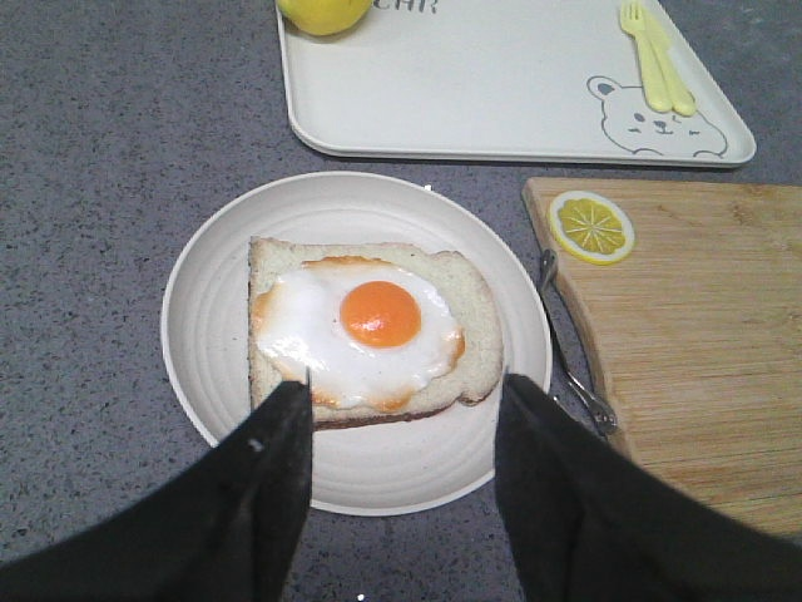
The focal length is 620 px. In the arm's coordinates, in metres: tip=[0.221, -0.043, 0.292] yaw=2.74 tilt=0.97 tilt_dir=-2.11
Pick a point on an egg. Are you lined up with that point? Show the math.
Egg: pixel (371, 329)
Going straight down, the gripper lands at: (298, 589)
Error right in the picture ~ 0.022 m
Error up in the picture ~ 0.115 m
Picture right, in the arm's axes = (cos(yaw), sin(yaw)) = (cos(2.74), sin(2.74)) = (-0.920, 0.391)
Picture up, in the arm's axes = (-sin(yaw), cos(yaw)) = (-0.391, -0.920)
Move = error right * picture right + error up * picture up = 0.022 * (-0.920, 0.391) + 0.115 * (-0.391, -0.920) = (-0.065, -0.097) m
Target = tip + move = (0.221, -0.043) + (-0.065, -0.097) = (0.156, -0.140) m
Length of the move = sqrt((-0.065)**2 + (-0.097)**2) = 0.117 m
Lined up (within 0.02 m)? 0.117 >= 0.02, so no
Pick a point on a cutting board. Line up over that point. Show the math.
Cutting board: pixel (689, 325)
Going straight down, the gripper lands at: (298, 589)
Error right in the picture ~ 0.218 m
Error up in the picture ~ 0.150 m
Picture right, in the arm's axes = (cos(yaw), sin(yaw)) = (cos(2.74), sin(2.74)) = (-0.920, 0.391)
Picture up, in the arm's axes = (-sin(yaw), cos(yaw)) = (-0.391, -0.920)
Move = error right * picture right + error up * picture up = 0.218 * (-0.920, 0.391) + 0.150 * (-0.391, -0.920) = (-0.259, -0.053) m
Target = tip + move = (0.221, -0.043) + (-0.259, -0.053) = (-0.038, -0.096) m
Length of the move = sqrt((-0.259)**2 + (-0.053)**2) = 0.264 m
Lined up already (within 0.02 m)? 0.264 >= 0.02, so no
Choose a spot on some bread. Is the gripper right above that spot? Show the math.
Bread: pixel (469, 383)
Going straight down, the gripper lands at: (298, 589)
Error right in the picture ~ 0.076 m
Error up in the picture ~ 0.095 m
Picture right, in the arm's axes = (cos(yaw), sin(yaw)) = (cos(2.74), sin(2.74)) = (-0.920, 0.391)
Picture up, in the arm's axes = (-sin(yaw), cos(yaw)) = (-0.391, -0.920)
Move = error right * picture right + error up * picture up = 0.076 * (-0.920, 0.391) + 0.095 * (-0.391, -0.920) = (-0.107, -0.058) m
Target = tip + move = (0.221, -0.043) + (-0.107, -0.058) = (0.114, -0.101) m
Length of the move = sqrt((-0.107)**2 + (-0.058)**2) = 0.122 m
Lined up (within 0.02 m)? 0.122 >= 0.02, so no
